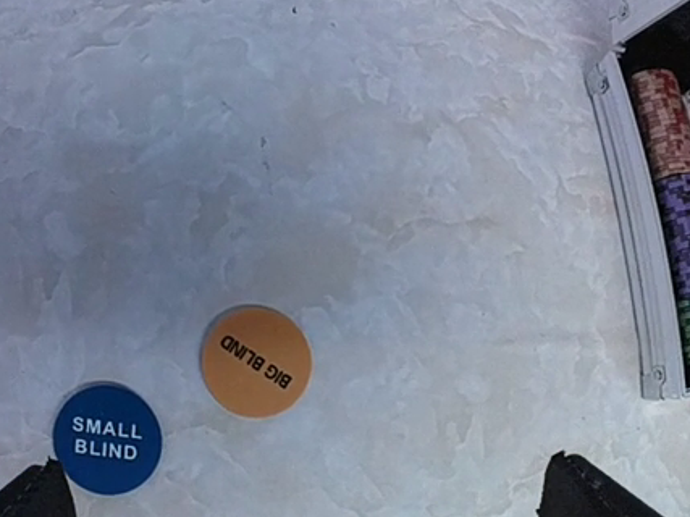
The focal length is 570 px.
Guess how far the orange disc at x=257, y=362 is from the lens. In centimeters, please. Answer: 24.7
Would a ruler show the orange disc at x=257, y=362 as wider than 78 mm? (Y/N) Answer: N.
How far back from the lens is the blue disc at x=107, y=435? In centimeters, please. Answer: 22.6
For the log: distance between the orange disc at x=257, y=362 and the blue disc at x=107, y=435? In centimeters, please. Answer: 7.4
